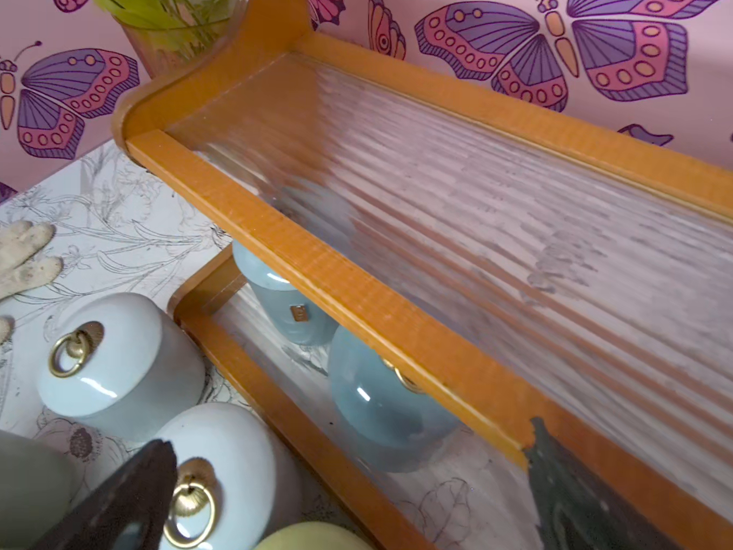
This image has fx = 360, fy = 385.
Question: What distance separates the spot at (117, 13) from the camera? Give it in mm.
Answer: Around 257mm.

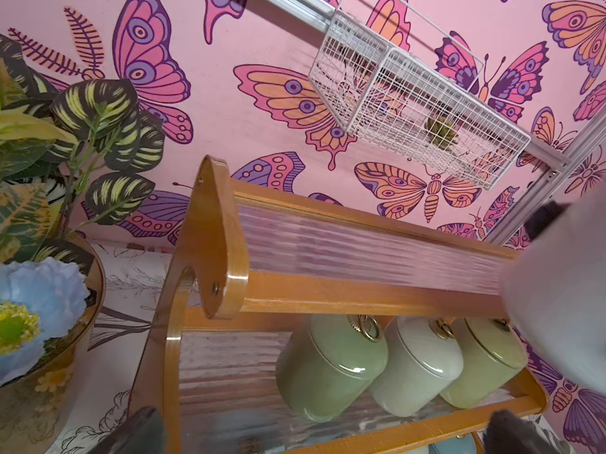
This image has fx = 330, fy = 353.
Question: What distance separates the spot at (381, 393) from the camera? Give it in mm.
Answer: Around 304mm.

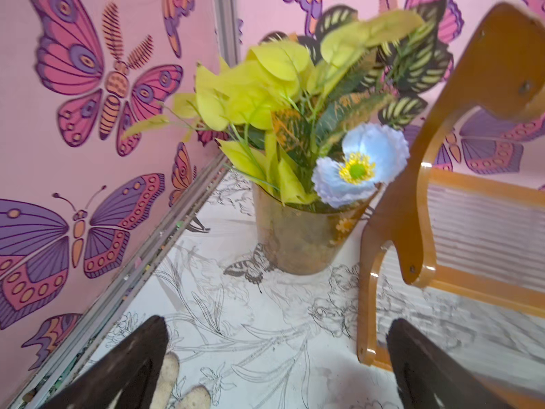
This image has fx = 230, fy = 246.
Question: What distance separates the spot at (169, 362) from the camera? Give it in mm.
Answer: Around 287mm.

